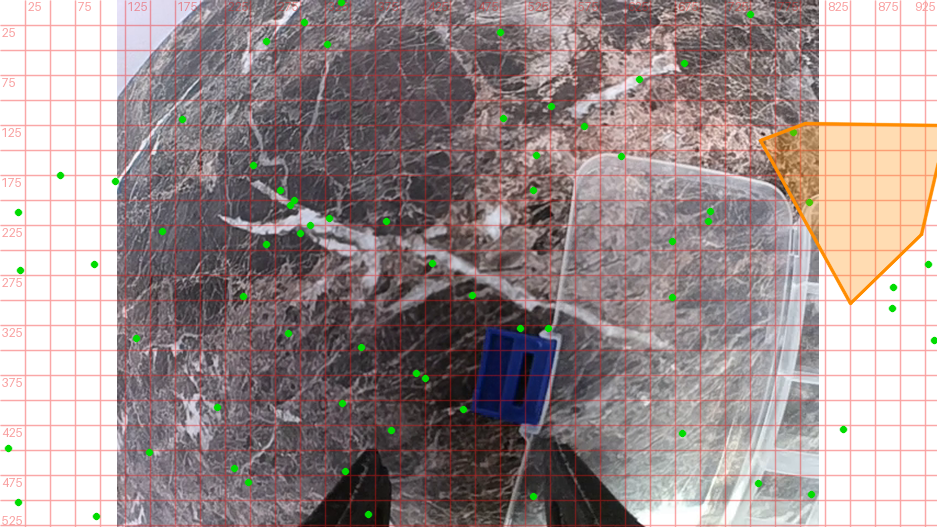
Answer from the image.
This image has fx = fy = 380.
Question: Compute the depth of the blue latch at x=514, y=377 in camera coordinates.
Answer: 9.9 cm.

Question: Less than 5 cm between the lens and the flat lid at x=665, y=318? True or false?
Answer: False.

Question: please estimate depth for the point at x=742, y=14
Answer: 8.9 cm.

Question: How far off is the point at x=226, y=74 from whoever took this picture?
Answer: 14.4 cm.

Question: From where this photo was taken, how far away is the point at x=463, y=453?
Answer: 10.5 cm.

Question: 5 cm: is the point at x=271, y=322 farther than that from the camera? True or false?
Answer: True.

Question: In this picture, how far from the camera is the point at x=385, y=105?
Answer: 11.9 cm.

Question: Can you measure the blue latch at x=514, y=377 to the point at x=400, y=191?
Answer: 6.5 cm.

